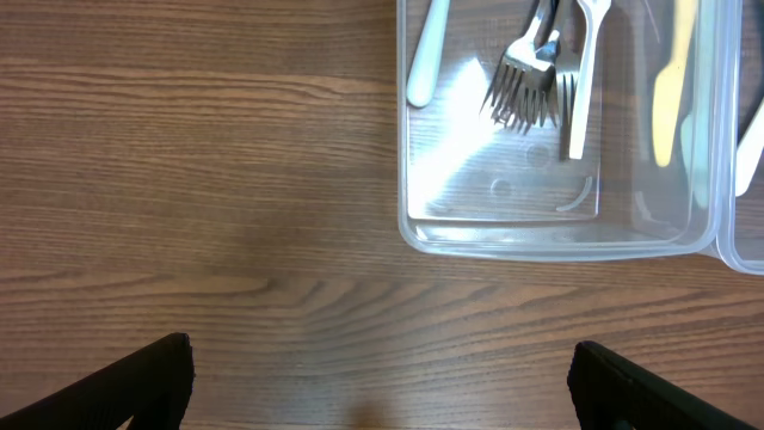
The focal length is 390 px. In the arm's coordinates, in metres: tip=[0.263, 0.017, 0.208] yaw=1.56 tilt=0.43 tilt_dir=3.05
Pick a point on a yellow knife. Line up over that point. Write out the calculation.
Yellow knife: at (670, 83)
Going straight down, the gripper lands at: (371, 250)
Gap right in the picture ≈ 0.239 m
Gap up in the picture ≈ 0.139 m
Picture right, in the arm's axes = (cos(yaw), sin(yaw)) = (cos(1.56), sin(1.56)) = (0.011, 1.000)
Picture up, in the arm's axes = (-sin(yaw), cos(yaw)) = (-1.000, 0.011)
Move = gap right × picture right + gap up × picture up = 0.239 × (0.011, 1.000) + 0.139 × (-1.000, 0.011) = (-0.136, 0.241) m
Goal = tip + move = (0.263, 0.017) + (-0.136, 0.241) = (0.127, 0.258) m
Length of the move = √((-0.136)² + 0.241²) = 0.277 m
Lined up before moving (within 0.02 m)? 0.277 ≥ 0.02, so no
